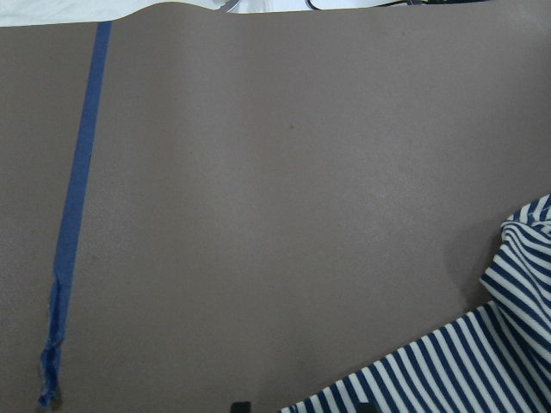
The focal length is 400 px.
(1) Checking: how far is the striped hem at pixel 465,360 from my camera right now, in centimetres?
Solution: 17.3 centimetres from the camera.
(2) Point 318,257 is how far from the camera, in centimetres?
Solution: The camera is 19.8 centimetres from point 318,257.
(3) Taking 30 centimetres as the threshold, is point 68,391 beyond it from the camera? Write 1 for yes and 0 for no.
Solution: 0
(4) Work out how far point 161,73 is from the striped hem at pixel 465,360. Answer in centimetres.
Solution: Approximately 23.8 centimetres.
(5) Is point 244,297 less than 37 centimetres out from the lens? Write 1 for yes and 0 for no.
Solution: 1
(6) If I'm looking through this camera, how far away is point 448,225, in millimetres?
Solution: Around 210 millimetres.
